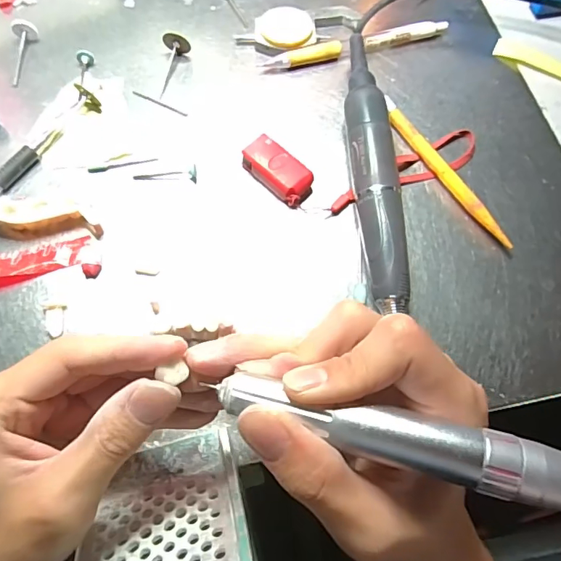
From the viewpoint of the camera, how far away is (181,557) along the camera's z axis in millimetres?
184

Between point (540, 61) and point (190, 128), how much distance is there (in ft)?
0.857

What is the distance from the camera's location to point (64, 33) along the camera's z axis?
1.089ft

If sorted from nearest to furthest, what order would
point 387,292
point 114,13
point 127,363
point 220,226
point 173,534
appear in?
1. point 127,363
2. point 173,534
3. point 387,292
4. point 220,226
5. point 114,13

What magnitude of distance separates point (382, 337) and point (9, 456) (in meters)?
0.139

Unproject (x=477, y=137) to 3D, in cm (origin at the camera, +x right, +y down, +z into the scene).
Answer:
(13.1, -9.6, 31.4)

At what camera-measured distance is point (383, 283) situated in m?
0.255

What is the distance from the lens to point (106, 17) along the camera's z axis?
13.49 inches

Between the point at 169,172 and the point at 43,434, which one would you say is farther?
the point at 169,172

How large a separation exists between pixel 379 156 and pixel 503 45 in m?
0.169

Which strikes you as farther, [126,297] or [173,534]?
[126,297]

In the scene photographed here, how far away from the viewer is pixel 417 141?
0.301 meters

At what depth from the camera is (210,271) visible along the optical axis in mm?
271

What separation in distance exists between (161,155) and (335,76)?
0.451ft

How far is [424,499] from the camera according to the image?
0.544 ft

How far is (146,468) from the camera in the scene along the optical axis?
22.3cm

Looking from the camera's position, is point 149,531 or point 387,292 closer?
point 149,531

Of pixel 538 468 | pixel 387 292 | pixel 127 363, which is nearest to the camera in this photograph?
pixel 538 468

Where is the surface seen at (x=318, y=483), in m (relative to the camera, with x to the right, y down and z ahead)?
(0.012, 0.064, 0.149)

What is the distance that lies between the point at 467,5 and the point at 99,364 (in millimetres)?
380

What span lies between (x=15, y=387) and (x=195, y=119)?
0.684ft

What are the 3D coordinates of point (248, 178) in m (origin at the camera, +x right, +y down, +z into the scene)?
(-0.020, -0.065, 0.293)

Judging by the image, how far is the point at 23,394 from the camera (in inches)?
6.54
